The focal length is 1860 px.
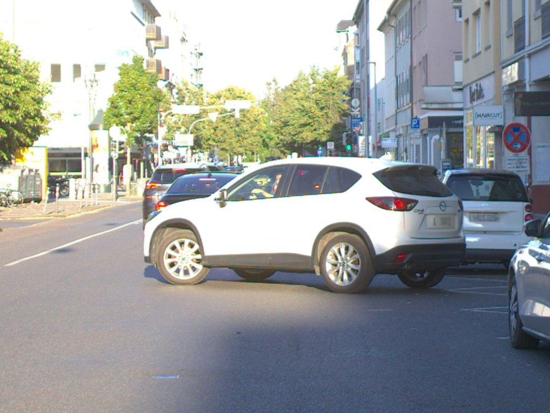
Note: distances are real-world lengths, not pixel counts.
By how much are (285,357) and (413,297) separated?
7447 mm

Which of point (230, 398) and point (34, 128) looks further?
point (34, 128)

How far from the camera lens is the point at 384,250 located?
22445 millimetres

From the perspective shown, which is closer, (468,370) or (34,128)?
(468,370)

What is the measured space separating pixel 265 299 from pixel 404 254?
2.00 m

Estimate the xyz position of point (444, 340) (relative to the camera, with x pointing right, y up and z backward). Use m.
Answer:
(1.47, -1.16, -16.21)

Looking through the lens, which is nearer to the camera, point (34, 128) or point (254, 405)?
point (254, 405)

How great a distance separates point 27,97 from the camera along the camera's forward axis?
248 ft

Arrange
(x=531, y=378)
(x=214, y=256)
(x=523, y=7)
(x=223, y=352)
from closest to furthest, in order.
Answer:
(x=531, y=378)
(x=223, y=352)
(x=214, y=256)
(x=523, y=7)

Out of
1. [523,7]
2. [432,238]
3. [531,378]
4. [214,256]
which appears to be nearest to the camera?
[531,378]

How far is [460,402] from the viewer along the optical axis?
38.7 ft

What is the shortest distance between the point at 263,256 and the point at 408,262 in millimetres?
2233

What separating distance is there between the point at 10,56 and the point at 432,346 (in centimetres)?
6082

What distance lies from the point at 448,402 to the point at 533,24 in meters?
40.5

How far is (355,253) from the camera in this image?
22793 millimetres

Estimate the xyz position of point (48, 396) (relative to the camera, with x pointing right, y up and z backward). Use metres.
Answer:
(-1.46, -1.22, -12.04)

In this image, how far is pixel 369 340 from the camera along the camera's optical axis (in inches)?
637

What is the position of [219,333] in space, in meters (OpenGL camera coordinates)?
(-0.50, -1.14, -16.74)

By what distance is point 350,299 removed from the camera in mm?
21525

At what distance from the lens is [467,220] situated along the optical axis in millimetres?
22803

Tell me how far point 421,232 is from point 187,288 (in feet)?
10.0

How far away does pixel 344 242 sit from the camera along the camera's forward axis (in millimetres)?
23004

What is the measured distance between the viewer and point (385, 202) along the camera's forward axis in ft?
73.8
